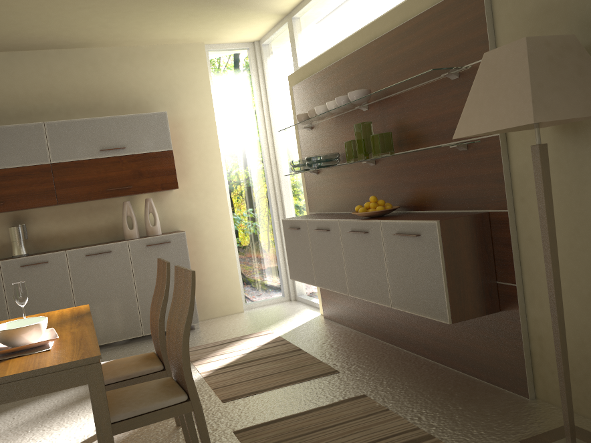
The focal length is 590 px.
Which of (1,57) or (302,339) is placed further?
(1,57)

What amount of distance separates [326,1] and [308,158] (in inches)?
55.2

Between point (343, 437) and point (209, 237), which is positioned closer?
point (343, 437)

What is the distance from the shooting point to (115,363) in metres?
3.30

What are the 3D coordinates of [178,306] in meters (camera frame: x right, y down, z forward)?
(-0.56, 0.41, 2.82)

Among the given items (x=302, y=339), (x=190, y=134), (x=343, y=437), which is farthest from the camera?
(x=190, y=134)

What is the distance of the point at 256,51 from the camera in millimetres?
6714

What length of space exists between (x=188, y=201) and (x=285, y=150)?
3.94 ft

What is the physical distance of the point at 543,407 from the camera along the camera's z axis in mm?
3111

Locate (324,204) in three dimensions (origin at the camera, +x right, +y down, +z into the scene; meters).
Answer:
(0.26, -0.16, 5.37)

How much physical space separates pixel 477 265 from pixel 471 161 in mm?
593

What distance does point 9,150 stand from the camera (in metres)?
5.45

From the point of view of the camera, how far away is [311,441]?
3.07 m

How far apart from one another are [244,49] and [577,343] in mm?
4988

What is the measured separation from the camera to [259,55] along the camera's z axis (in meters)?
6.72

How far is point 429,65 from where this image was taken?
3609 millimetres

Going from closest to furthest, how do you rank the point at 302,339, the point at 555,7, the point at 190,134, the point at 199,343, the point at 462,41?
the point at 555,7, the point at 462,41, the point at 302,339, the point at 199,343, the point at 190,134

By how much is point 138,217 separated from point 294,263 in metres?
1.90

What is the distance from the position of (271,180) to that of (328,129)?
6.21ft

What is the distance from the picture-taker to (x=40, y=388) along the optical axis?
2.21 metres

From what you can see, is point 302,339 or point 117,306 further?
point 117,306

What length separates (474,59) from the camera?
3.23 metres

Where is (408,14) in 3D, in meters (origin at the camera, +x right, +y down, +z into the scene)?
(0.72, -1.32, 3.80)
